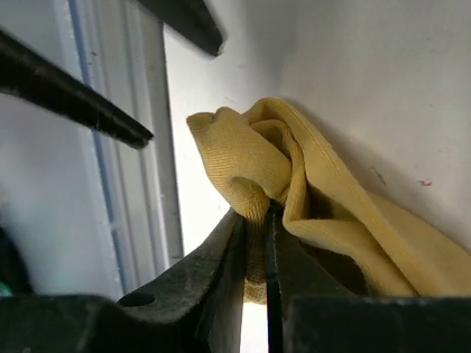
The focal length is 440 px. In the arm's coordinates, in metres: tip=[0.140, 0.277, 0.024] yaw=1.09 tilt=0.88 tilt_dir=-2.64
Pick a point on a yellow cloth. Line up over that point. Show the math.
Yellow cloth: at (265, 154)
Going straight down, the gripper lands at: (287, 201)
Error right in the image ≈ 0.011 m, ignoring height (the point only appears left of the landing spot because of the viewpoint)
Error up in the image ≈ 0.028 m
Image right, in the arm's axes = (cos(yaw), sin(yaw)) = (cos(1.09), sin(1.09)) = (0.462, 0.887)
Image up, in the arm's axes = (-sin(yaw), cos(yaw)) = (-0.887, 0.462)
Move = error right × image right + error up × image up = 0.011 × (0.462, 0.887) + 0.028 × (-0.887, 0.462) = (-0.020, 0.023) m
New position = tip + move = (0.140, 0.277) + (-0.020, 0.023) = (0.120, 0.300) m
Distance to move = √((-0.020)² + 0.023²) = 0.030 m
Lined up before moving (within 0.02 m)? 0.030 ≥ 0.02, so no
